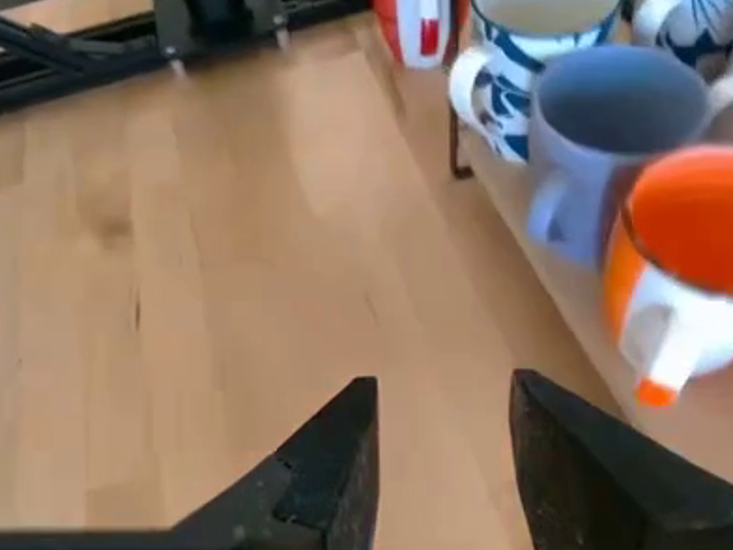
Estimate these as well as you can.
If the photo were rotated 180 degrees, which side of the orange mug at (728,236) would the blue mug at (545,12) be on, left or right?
right
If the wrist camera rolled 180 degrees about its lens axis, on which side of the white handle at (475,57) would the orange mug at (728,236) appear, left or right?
left
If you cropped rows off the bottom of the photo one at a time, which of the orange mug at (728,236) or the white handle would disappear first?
the orange mug
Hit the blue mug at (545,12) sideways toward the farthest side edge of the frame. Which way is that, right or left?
left
